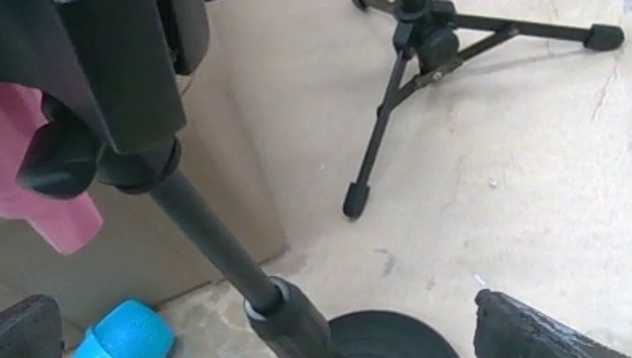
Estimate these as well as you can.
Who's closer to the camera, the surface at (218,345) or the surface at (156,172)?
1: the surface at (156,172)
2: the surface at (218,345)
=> 1
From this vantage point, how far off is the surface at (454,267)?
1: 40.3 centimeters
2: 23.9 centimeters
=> 1
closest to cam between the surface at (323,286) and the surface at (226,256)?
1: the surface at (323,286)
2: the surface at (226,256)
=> 2
